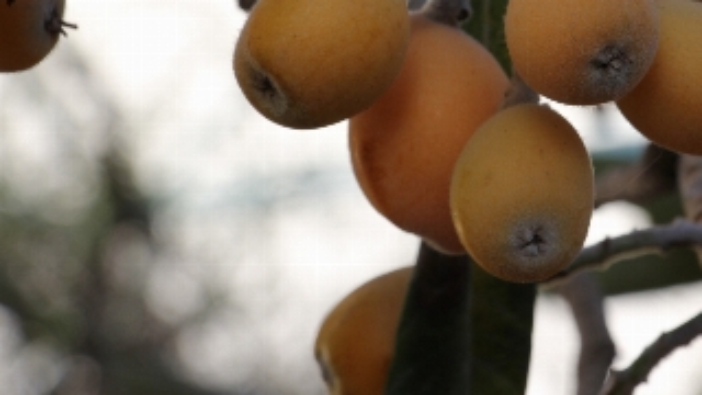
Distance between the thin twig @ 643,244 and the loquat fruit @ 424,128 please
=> 10.7 cm
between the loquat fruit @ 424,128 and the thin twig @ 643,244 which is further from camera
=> The thin twig
